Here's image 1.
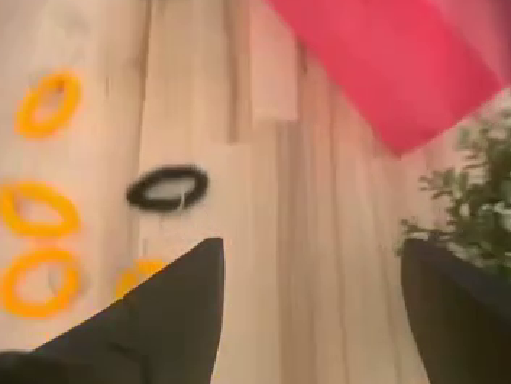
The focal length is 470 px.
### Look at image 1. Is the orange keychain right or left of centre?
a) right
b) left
b

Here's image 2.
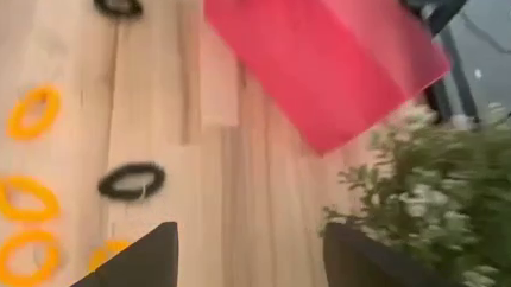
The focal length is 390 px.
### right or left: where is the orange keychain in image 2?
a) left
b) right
a

